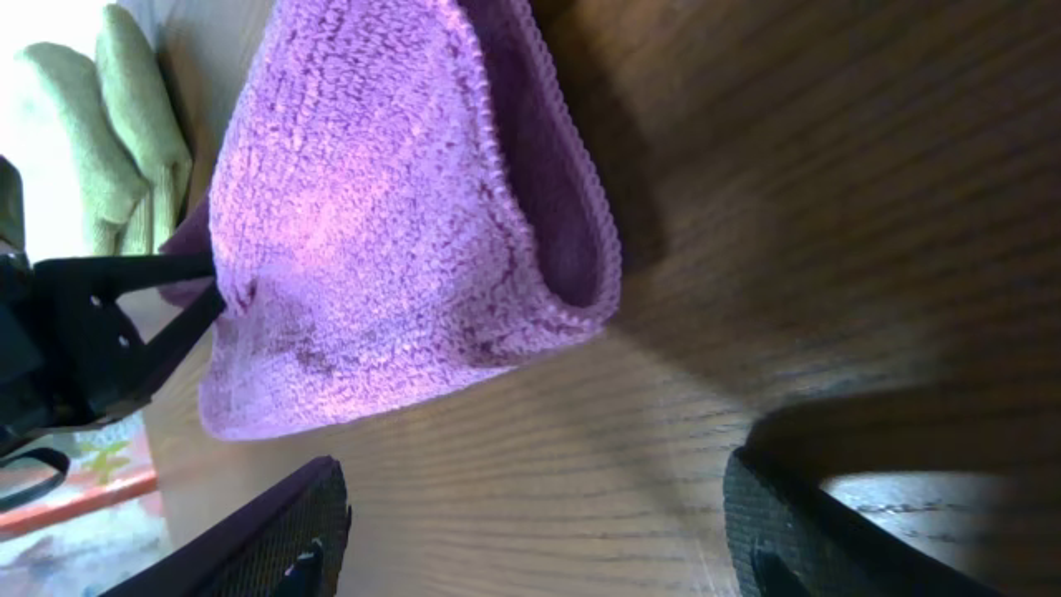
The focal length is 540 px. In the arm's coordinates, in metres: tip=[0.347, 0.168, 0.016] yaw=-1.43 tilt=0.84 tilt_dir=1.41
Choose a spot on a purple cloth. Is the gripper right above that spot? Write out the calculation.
Purple cloth: pixel (415, 241)
Going straight down, the gripper lands at: (626, 440)
Error right in the image ~ -0.055 m
Error up in the image ~ 0.039 m
Image right, in the arm's axes = (cos(yaw), sin(yaw)) = (cos(-1.43), sin(-1.43)) = (0.140, -0.990)
Image up, in the arm's axes = (-sin(yaw), cos(yaw)) = (0.990, 0.140)
Move = error right * image right + error up * image up = -0.055 * (0.140, -0.990) + 0.039 * (0.990, 0.140) = (0.031, 0.060) m
Goal = tip + move = (0.347, 0.168) + (0.031, 0.060) = (0.378, 0.228) m
Distance to move = sqrt(0.031**2 + 0.060**2) = 0.068 m
Lined up (within 0.02 m)? 0.068 >= 0.02, so no
